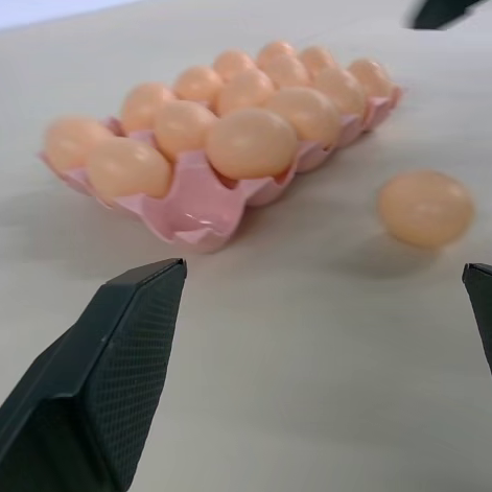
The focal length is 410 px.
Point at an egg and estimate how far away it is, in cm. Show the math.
Position in the image: (251, 144)
Edges: (205, 146), (297, 140)
Size in the image = sqrt((297 - 205)**2 + (146 - 140)**2) = 92 px
True size ~ 4.8 cm
Distance = focal length * true size / size in the image = 410 * 4.8 / 92 = 21.4 cm
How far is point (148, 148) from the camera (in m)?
0.209
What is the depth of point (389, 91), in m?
0.297
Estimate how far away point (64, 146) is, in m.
0.215
